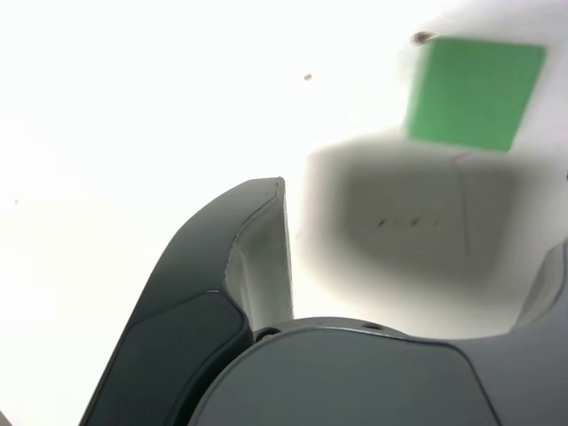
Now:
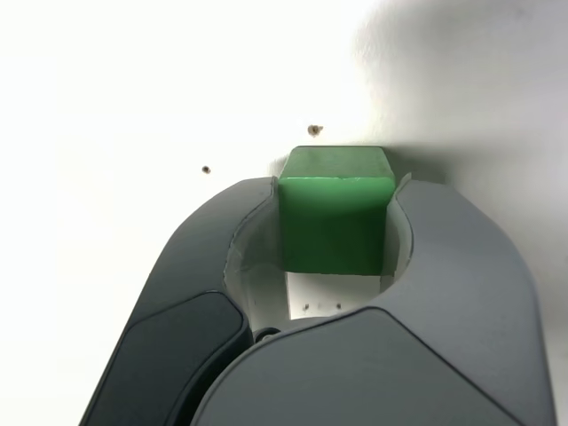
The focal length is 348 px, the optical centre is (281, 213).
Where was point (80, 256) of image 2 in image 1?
[165, 165]
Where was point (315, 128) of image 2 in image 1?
[422, 35]
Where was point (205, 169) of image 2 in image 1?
[307, 76]
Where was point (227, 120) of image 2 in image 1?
[338, 26]
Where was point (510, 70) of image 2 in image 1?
out of view
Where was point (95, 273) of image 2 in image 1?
[177, 184]
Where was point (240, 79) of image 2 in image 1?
out of view
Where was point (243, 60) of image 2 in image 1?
out of view
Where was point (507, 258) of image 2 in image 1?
out of view
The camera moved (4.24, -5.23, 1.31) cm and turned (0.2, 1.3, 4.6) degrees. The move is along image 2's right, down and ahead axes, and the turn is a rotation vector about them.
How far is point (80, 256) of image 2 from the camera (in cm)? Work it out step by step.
Match in image 1: (165, 165)
Lens distortion: small
Corrected for the turn = (165, 165) rotated by (-0.2, -1.3, -4.6) degrees = (153, 176)
Disparity in y = 176 − 256 = -80 px
Pixels from centre = 176 − 213 = -37 px
Depth = (focal length × move down − pixels from centre × move ahead) ÷ disparity = (348 × (-5.23) − (-37) × 1.31) ÷ (-80) = (-1820.04 − (-48.47)) ÷ (-80) = -1771.57 ÷ (-80) = 22.1 cm
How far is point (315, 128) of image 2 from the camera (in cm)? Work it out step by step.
Match in image 1: (422, 35)
Lens distortion: small
Corrected for the turn = (422, 35) rotated by (-0.2, -1.3, -4.6) degrees = (398, 28)
Disparity in y = 28 − 128 = -100 px
Pixels from centre = 28 − 213 = -185 px
Depth = (focal length × move down − pixels from centre × move ahead) ÷ disparity = (348 × (-5.23) − (-185) × 1.31) ÷ (-100) = (-1820.04 − (-242.35)) ÷ (-100) = -1577.69 ÷ (-100) = 15.8 cm
